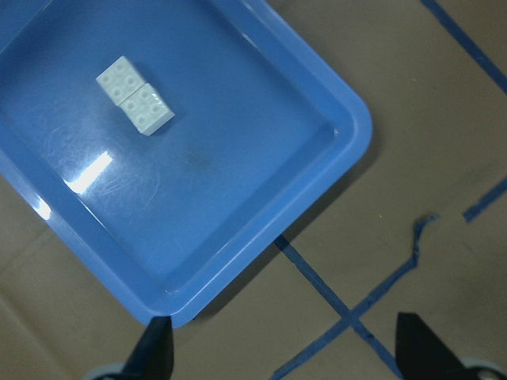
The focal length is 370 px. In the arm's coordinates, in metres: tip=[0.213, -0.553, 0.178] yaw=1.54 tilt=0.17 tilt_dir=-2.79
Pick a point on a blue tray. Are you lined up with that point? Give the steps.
Blue tray: at (166, 213)
Going straight down, the gripper lands at: (281, 261)
Offset right in the image ~ -0.105 m
Offset up in the image ~ 0.046 m
Image right, in the arm's axes = (cos(yaw), sin(yaw)) = (cos(1.54), sin(1.54)) = (0.031, 1.000)
Image up, in the arm's axes = (-sin(yaw), cos(yaw)) = (-1.000, 0.031)
Move = offset right * image right + offset up * image up = -0.105 * (0.031, 1.000) + 0.046 * (-1.000, 0.031) = (-0.049, -0.104) m
New position = tip + move = (0.213, -0.553) + (-0.049, -0.104) = (0.164, -0.657) m
Length of the move = sqrt((-0.049)**2 + (-0.104)**2) = 0.115 m
Lined up (within 0.02 m)? 0.115 >= 0.02, so no
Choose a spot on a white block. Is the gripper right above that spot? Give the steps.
White block: at (145, 107)
Going straight down, the gripper lands at: (281, 261)
Offset right in the image ~ -0.116 m
Offset up in the image ~ 0.140 m
Image right, in the arm's axes = (cos(yaw), sin(yaw)) = (cos(1.54), sin(1.54)) = (0.031, 1.000)
Image up, in the arm's axes = (-sin(yaw), cos(yaw)) = (-1.000, 0.031)
Move = offset right * image right + offset up * image up = -0.116 * (0.031, 1.000) + 0.140 * (-1.000, 0.031) = (-0.144, -0.112) m
New position = tip + move = (0.213, -0.553) + (-0.144, -0.112) = (0.069, -0.665) m
Length of the move = sqrt((-0.144)**2 + (-0.112)**2) = 0.182 m
Lined up (within 0.02 m)? 0.182 >= 0.02, so no
